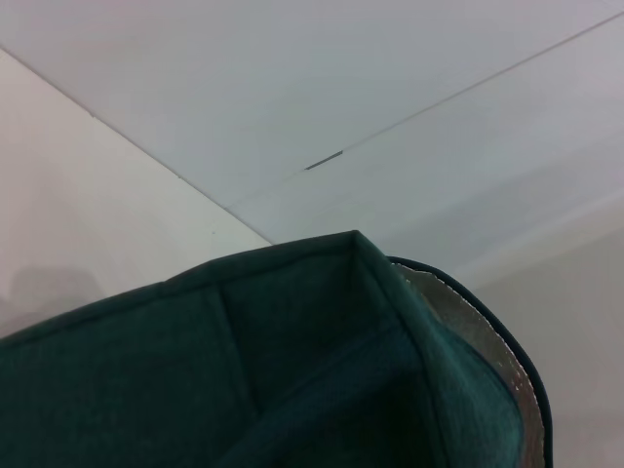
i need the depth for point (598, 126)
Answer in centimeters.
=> About 76.8 centimeters
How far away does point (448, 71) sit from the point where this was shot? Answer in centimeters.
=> About 53.6 centimeters
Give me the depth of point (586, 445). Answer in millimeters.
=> About 1375 millimeters
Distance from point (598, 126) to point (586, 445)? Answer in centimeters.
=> About 90.9 centimeters
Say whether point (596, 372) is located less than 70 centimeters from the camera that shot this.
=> No
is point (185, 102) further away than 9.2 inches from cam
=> Yes
